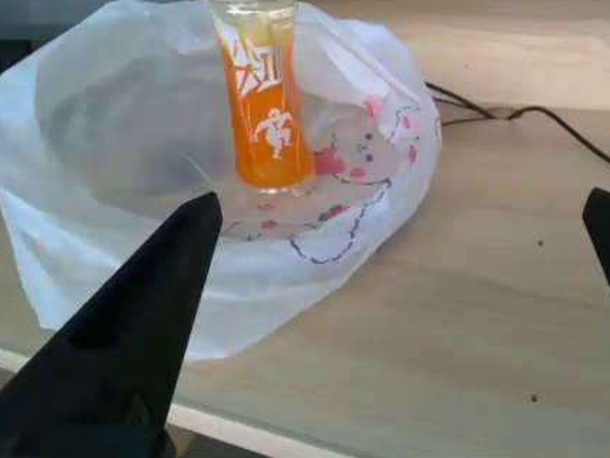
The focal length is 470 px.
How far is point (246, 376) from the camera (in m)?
0.260
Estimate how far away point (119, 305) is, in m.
0.082
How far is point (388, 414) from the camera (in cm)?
23.7
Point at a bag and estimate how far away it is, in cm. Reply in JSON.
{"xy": [101, 132], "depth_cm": 34.3}
